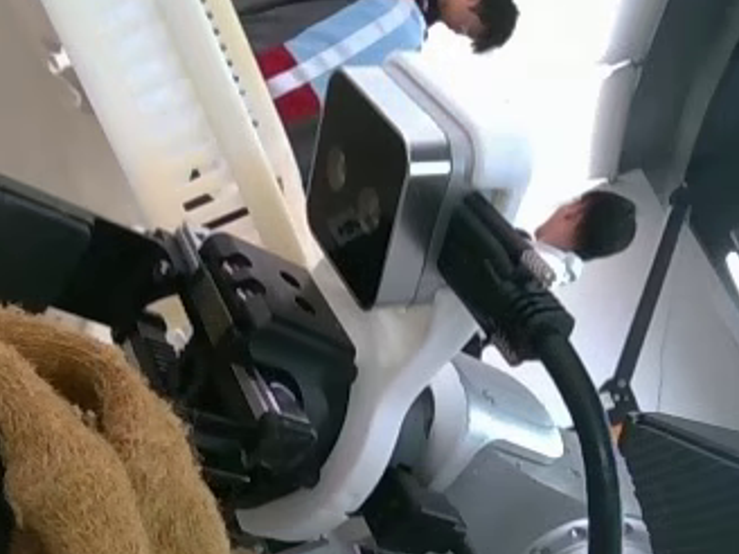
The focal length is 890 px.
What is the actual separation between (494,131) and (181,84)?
148 mm

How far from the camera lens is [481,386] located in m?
0.246

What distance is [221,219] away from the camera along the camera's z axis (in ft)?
0.996

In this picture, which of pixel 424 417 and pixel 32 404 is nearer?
pixel 32 404

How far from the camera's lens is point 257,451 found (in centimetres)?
17.7

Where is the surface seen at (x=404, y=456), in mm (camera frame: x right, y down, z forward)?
(9, 45, 225)

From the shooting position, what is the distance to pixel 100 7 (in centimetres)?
27.7

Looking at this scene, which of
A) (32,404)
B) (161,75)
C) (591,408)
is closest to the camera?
(32,404)

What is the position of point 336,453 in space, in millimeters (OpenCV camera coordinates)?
(-7, 38, 191)

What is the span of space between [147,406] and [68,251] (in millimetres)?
115

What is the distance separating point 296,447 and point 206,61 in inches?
5.93

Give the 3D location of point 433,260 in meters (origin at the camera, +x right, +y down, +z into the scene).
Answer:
(0.012, -0.003, 0.178)

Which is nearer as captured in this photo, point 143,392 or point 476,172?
point 143,392

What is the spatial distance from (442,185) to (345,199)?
0.026 metres

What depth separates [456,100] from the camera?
17.7 cm

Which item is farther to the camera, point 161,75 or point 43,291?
point 161,75

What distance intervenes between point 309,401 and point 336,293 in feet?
0.087

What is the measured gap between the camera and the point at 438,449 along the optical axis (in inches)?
9.21

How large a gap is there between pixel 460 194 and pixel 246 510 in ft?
0.269

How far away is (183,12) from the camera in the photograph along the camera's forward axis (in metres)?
0.278

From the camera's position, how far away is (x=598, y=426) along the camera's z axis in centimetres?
15.5

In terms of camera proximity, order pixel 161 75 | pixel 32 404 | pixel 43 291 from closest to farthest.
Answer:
pixel 32 404, pixel 43 291, pixel 161 75

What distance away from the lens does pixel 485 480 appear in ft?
0.789
